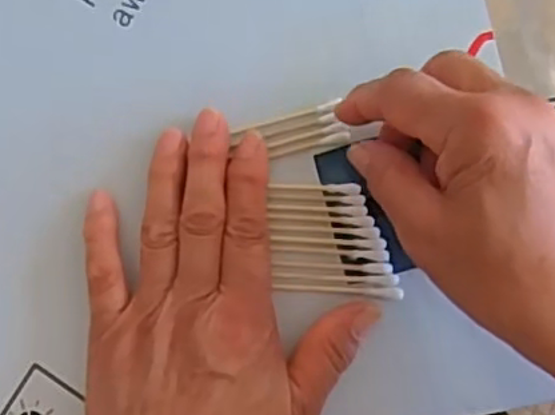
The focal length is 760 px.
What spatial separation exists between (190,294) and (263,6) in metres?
0.14

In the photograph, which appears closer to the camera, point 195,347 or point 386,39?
point 195,347

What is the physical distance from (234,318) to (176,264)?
1.33 inches

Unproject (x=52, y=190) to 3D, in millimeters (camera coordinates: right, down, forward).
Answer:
(-103, -8, 345)

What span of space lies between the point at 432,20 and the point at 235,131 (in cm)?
10.3

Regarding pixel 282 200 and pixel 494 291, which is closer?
pixel 494 291

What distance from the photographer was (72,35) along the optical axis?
345 mm

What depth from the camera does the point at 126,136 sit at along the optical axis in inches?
13.54

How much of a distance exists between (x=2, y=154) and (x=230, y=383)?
151mm

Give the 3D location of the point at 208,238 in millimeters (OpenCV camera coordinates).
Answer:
(-29, 13, 316)

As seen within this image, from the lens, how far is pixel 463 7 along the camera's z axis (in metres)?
0.34

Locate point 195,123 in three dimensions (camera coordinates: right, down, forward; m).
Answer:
(-0.036, -0.037, 0.331)

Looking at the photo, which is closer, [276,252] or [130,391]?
[130,391]

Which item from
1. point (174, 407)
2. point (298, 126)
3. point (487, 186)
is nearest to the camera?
point (487, 186)

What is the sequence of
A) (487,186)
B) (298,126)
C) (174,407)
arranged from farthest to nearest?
(298,126) > (174,407) > (487,186)

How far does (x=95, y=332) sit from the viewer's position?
1.053 feet

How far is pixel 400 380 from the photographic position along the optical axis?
12.91 inches

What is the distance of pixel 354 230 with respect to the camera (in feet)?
1.10

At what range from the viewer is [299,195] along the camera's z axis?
338mm

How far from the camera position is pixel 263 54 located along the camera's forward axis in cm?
34.4

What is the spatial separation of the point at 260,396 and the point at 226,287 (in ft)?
0.15

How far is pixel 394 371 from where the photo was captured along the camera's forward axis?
32.9cm

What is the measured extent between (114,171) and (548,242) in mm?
189
